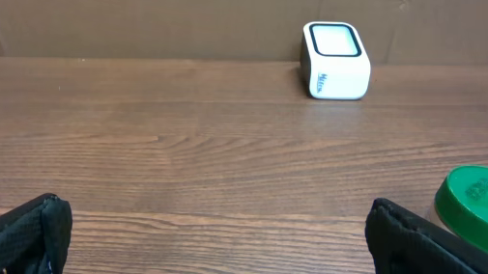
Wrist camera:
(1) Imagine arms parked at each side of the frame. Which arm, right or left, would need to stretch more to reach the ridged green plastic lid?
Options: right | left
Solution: left
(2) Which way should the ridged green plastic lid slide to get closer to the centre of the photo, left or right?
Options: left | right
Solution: left
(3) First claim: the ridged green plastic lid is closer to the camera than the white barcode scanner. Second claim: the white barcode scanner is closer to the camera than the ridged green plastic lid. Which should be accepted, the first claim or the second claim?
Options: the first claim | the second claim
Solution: the first claim
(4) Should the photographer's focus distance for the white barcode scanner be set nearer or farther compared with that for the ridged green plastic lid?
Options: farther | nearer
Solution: farther
